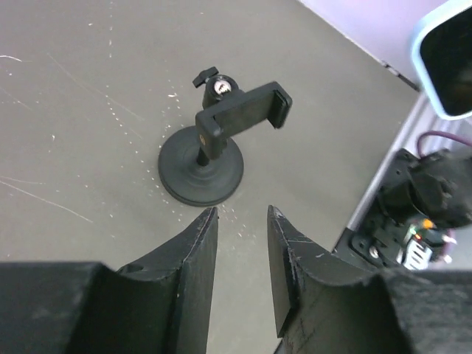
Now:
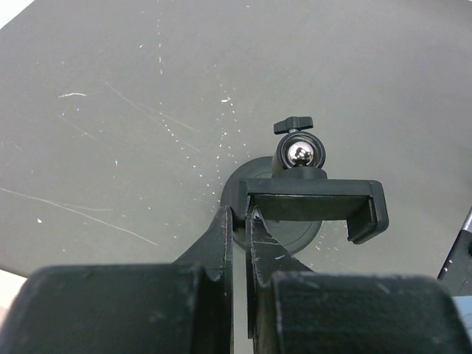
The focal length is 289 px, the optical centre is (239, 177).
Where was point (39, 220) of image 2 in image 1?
out of view
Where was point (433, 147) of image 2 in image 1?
[334, 163]
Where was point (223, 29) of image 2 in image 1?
[177, 28]
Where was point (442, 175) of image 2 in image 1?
[337, 186]
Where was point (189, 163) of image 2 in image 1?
[131, 148]
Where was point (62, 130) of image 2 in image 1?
out of view
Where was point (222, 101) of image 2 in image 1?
[169, 95]
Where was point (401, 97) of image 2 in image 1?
[316, 120]
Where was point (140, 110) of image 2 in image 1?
[84, 89]
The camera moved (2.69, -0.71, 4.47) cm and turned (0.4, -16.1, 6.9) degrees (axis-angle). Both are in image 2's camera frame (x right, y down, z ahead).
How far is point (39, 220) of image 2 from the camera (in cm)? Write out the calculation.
Same point in image 1: out of view, so can't triangulate
Estimated depth ≈ 34.7 cm
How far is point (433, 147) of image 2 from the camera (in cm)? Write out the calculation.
Same point in image 1: (334, 163)
Lens distortion: small
Without the rotation = (334, 163) rotated by (-0.4, 16.1, -6.9) degrees = (433, 145)
Shift in y = 145 - 147 = -2 px, too small to triangulate
Estimated depth ≈ 34.1 cm
